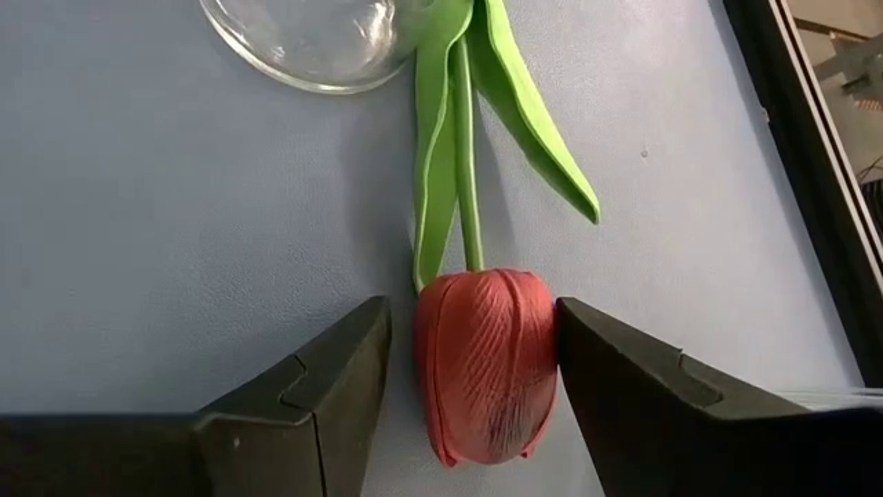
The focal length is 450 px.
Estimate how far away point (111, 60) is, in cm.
9.7
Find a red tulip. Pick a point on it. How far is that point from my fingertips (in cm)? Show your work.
Where the fingertips would meet: pixel (483, 320), depth ≈ 10.9 cm
Red tulip: pixel (483, 362), depth ≈ 9.2 cm
Forward = object depth − fingertip depth = 9.2 − 10.9 = -1.7 cm
Right of the fingertips ≈ -0.2 cm
Down from the fingertips ≈ 0.6 cm
Straight-line distance = √(forward² + right² + down²) = √((-1.7)² + (-0.2)² + 0.6²) = 1.8 cm
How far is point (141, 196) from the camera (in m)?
0.09
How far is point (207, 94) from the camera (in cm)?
10.5
